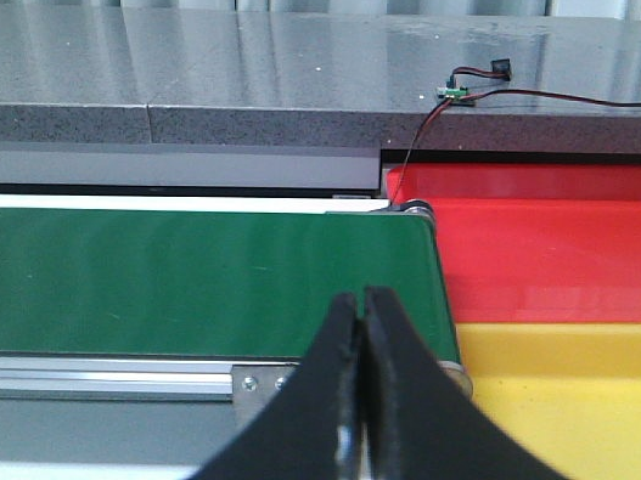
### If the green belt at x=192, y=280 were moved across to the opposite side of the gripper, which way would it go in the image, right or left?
right

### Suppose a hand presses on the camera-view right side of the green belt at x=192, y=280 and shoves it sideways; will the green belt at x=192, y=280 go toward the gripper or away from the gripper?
away from the gripper

